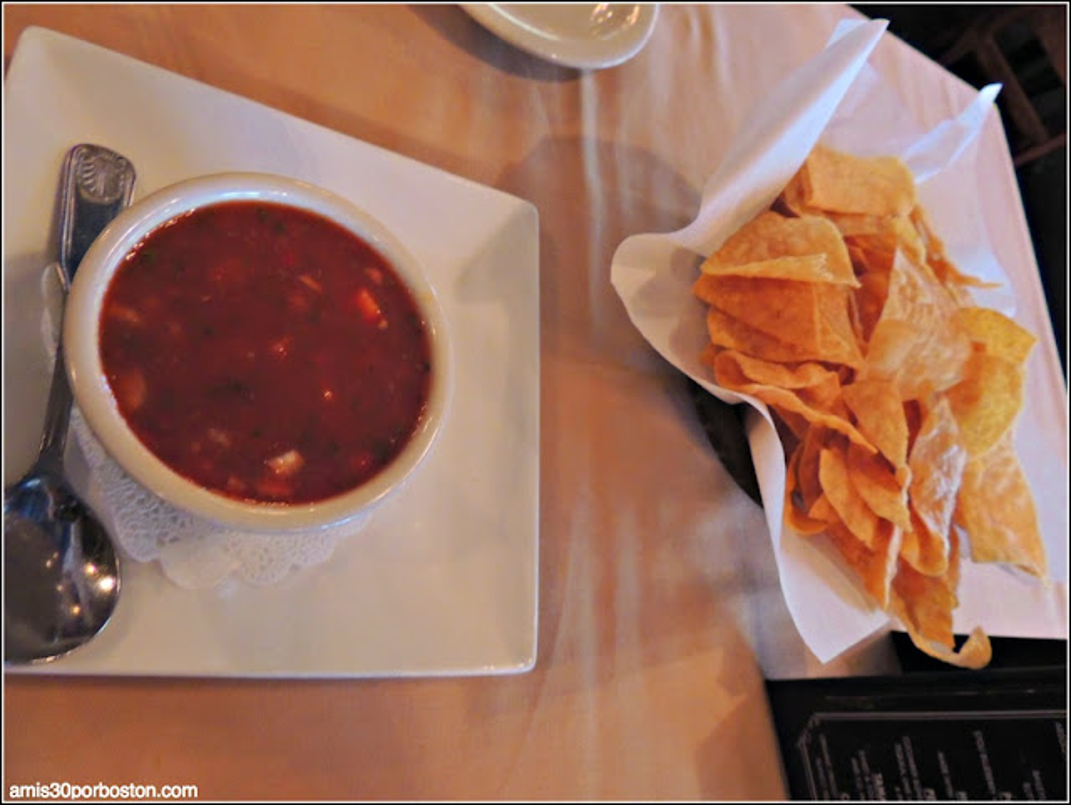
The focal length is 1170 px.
Which is nearer to us in this shot, the white paper liner or the white ceramic bowl at [106, 400]?
The white ceramic bowl.
What's the z-distance of the fried tortilla chip at [936, 476] from the camera? No need to be exact.
48cm.
Find the real distance, not the image one, between the white ceramic bowl at [106, 400] and the fried tortilla chip at [936, 476]. No need to be exact.
32cm.
